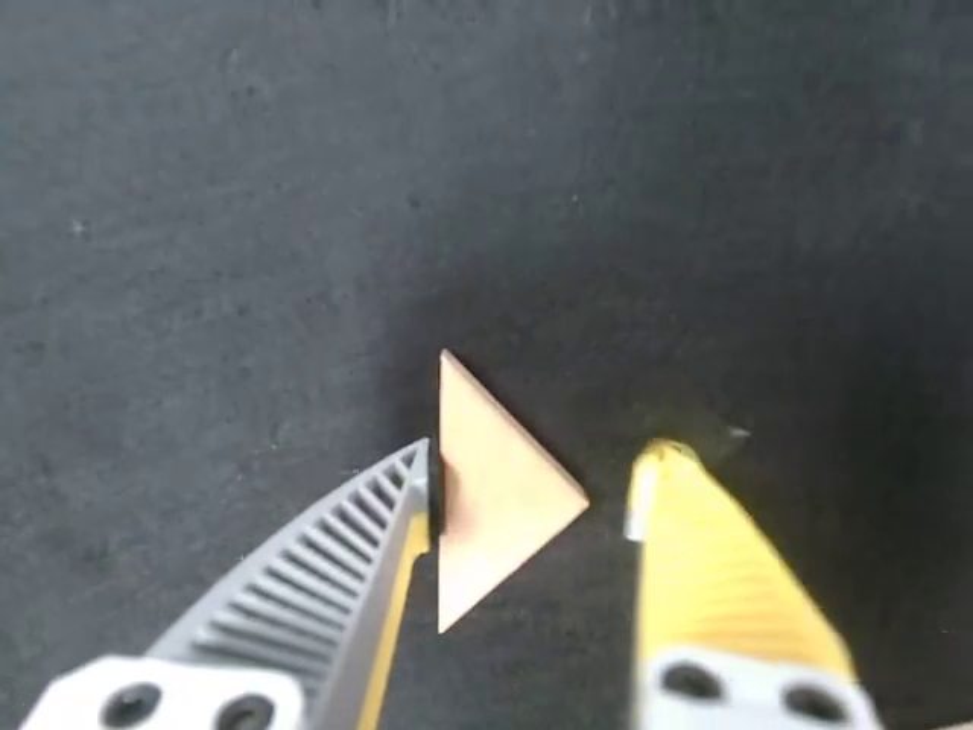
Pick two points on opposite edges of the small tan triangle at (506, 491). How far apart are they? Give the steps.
Physical size ≈ 2.3 cm
Endpoints: (445, 491), (584, 492)
Size in pixels = √((584 − 445)² + (492 − 491)²) = 139 px
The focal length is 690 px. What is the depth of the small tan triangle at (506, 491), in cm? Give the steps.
Distance from the camera = focal length × physical size / size in pixels = 690 × 2.3 / 139 = 11.4 cm
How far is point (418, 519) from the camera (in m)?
0.11
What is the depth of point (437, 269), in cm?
10.3
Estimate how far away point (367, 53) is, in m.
0.09
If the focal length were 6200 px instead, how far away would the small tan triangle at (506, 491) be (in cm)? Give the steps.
Distance from the camera = focal length × physical size / size in pixels = 6200 × 2.3 / 139 = 102.6 cm
